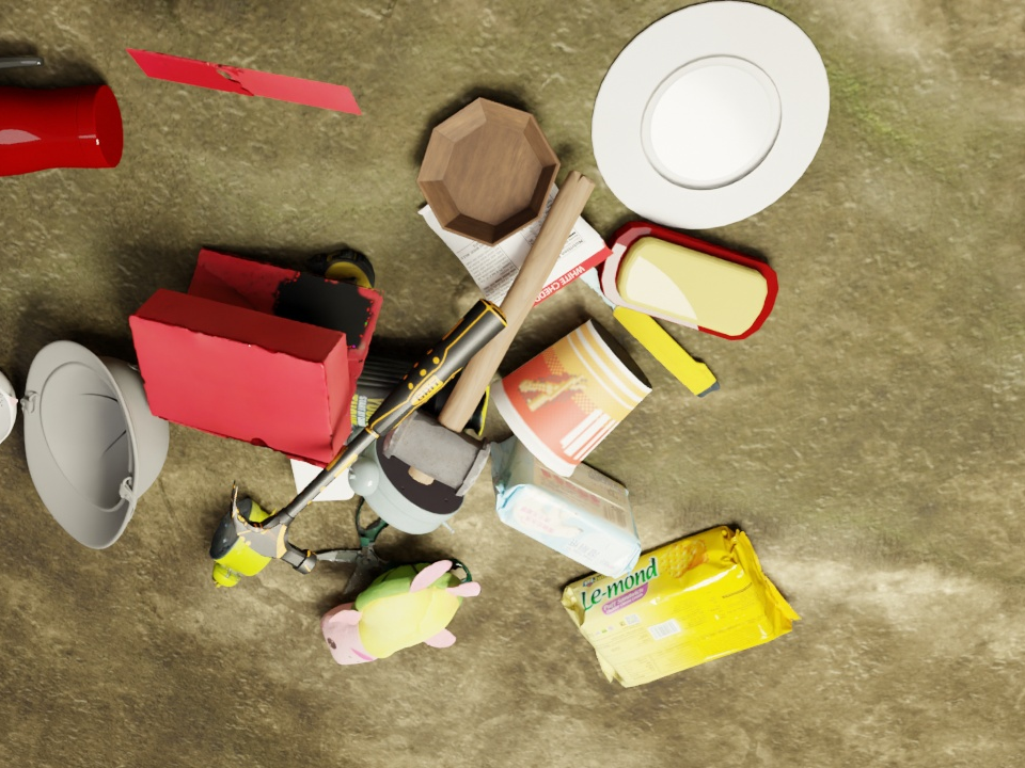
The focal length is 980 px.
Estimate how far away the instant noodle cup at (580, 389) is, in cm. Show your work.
Edges: (518, 439), (616, 341)
Actual span parallel to the image plane ≈ 14.2 cm
Apparent span = √((616 − 518)² + (439 − 341)²) = 139 px
Depth = focal length × actual span / apparent span = 980 × 14.2 / 139 = 100.1 cm
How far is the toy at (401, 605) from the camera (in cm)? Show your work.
Edges: (321, 622), (480, 592)
Actual span parallel to the image plane ≈ 19.6 cm
Apparent span = √((480 − 321)² + (622 − 592)²) = 162 px
Depth = focal length × actual span / apparent span = 980 × 19.6 / 162 = 118.6 cm
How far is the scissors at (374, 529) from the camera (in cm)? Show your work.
Edges: (357, 501), (470, 574)
Actual span parallel to the image plane ≈ 16.3 cm
Apparent span = √((470 − 357)² + (574 − 501)²) = 135 px
Depth = focal length × actual span / apparent span = 980 × 16.3 / 135 = 118.3 cm
